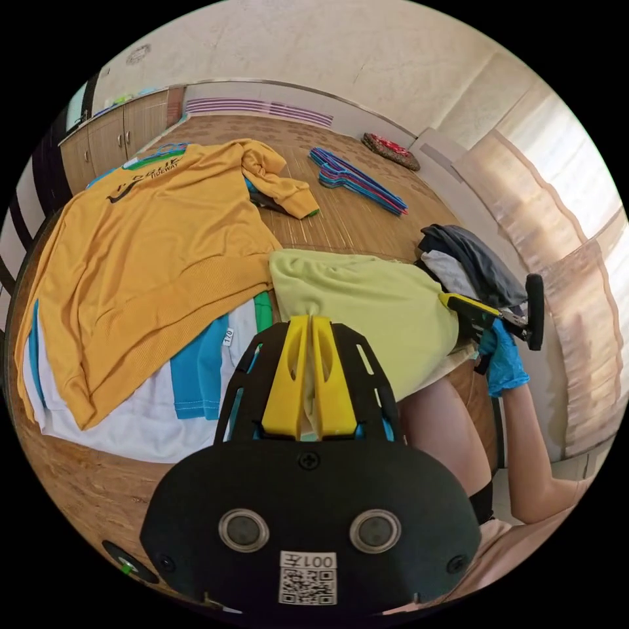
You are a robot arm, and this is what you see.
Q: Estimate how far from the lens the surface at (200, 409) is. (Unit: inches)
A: 6.9 in, roughly.
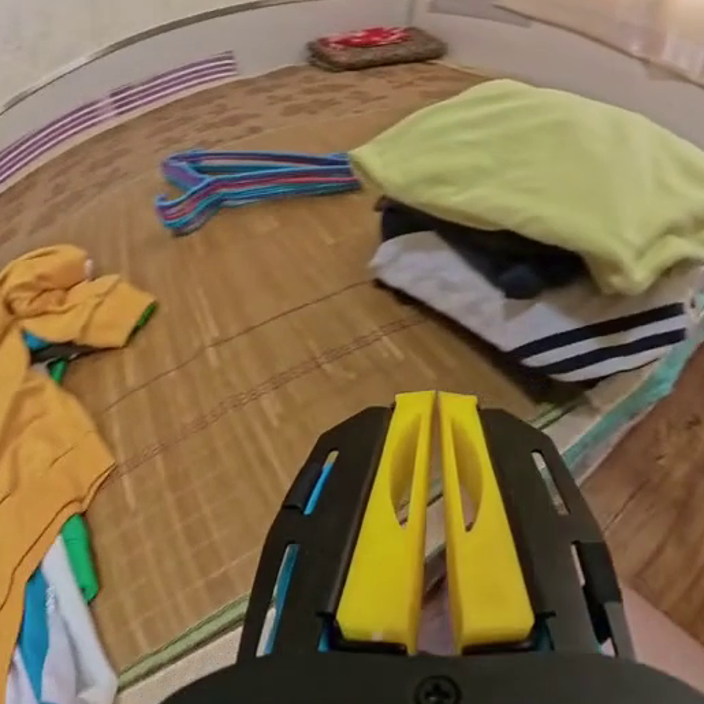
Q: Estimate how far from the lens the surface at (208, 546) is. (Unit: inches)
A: 11.8 in, roughly.
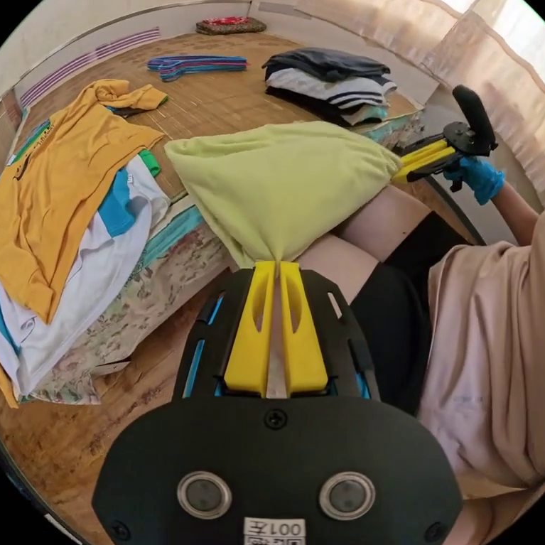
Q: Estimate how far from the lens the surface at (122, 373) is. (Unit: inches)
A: 25.5 in, roughly.
